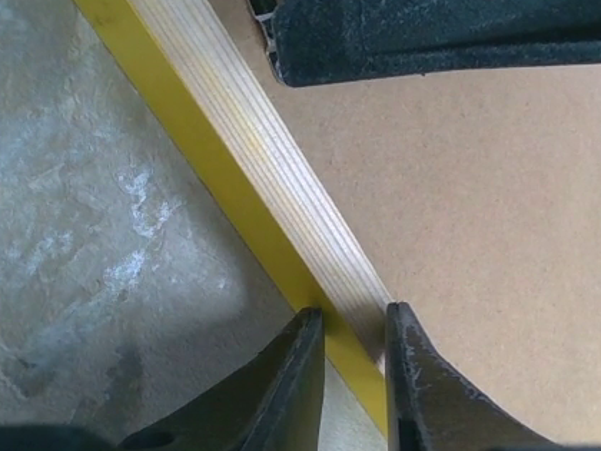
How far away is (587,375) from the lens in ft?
0.72

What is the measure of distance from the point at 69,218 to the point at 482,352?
12.4 centimetres

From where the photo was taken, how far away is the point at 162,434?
7.7 cm

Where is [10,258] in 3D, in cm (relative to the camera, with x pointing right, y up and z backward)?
(-5.3, -0.6, -12.2)

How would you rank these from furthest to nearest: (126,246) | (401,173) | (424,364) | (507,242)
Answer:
(507,242) > (401,173) > (126,246) > (424,364)

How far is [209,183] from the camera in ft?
0.46

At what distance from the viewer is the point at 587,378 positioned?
22.1 centimetres

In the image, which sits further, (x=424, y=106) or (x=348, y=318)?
(x=424, y=106)

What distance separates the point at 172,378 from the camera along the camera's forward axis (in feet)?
0.46

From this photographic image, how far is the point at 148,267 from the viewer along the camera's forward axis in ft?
0.45

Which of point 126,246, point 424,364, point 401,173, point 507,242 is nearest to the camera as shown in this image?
point 424,364

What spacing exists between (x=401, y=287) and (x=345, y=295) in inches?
1.21

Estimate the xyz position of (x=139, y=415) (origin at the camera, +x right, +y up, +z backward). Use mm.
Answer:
(-33, -40, -135)

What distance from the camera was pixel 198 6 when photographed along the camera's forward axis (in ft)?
0.40

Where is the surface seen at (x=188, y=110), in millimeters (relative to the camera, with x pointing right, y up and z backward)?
(-22, 23, -127)

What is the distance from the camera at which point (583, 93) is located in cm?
22.2

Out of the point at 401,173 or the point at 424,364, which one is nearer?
the point at 424,364

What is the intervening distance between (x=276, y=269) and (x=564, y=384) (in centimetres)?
12.8

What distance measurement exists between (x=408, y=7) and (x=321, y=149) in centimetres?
6.4

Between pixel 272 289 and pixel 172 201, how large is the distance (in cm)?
3.3

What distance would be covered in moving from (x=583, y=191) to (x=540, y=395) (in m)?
0.08

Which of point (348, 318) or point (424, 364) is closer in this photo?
point (424, 364)

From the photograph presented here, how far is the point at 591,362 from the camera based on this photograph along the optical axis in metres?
0.22
